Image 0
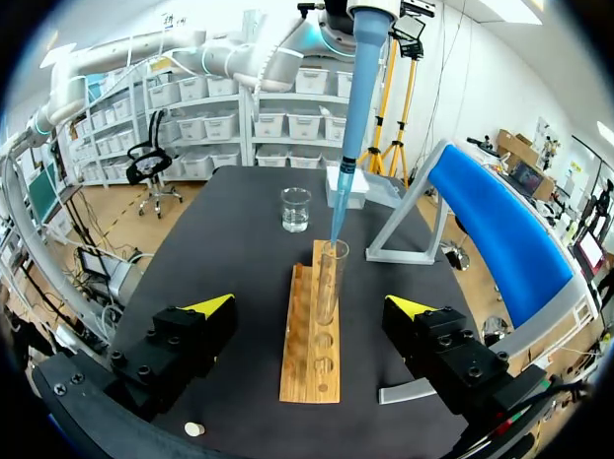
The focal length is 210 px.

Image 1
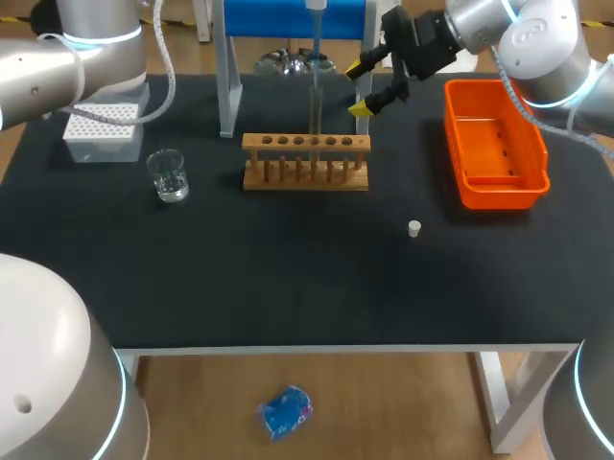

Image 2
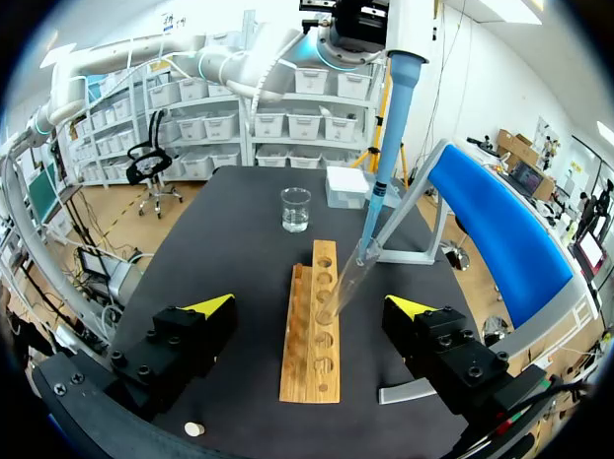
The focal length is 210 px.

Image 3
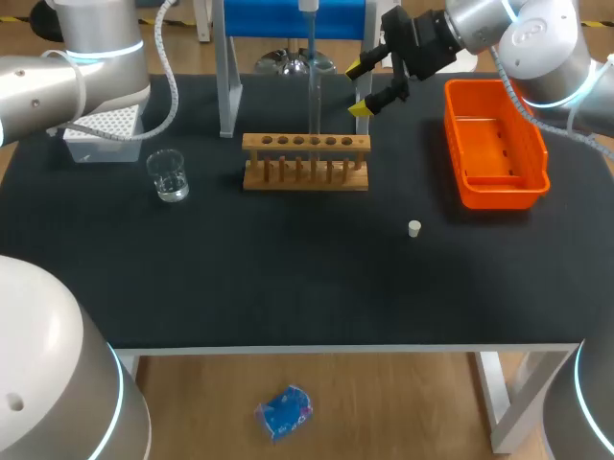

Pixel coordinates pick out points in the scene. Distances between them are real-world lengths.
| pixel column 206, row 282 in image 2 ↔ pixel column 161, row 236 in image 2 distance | 1.5 m |
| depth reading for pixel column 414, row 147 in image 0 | 2.2 m |
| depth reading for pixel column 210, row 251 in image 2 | 0.4 m |
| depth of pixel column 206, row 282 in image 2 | 0.4 m |
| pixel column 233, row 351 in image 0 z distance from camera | 0.3 m |
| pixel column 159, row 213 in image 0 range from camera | 1.6 m |
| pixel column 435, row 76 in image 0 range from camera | 1.5 m |
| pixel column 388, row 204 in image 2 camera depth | 0.6 m |
